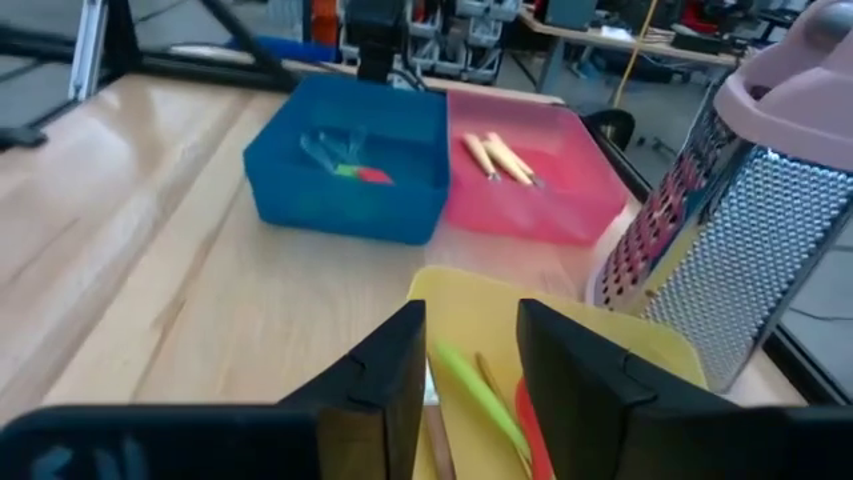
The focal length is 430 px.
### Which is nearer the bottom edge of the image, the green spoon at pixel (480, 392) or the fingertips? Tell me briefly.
The green spoon at pixel (480, 392) is closer to the bottom edge than the fingertips.

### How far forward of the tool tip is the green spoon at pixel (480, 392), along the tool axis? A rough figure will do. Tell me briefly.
Still 134 mm.

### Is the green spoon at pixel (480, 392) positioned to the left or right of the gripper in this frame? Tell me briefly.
Right, I think.

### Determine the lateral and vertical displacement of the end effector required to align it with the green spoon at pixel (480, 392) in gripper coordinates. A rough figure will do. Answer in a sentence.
Go 21 mm right and 133 mm down.

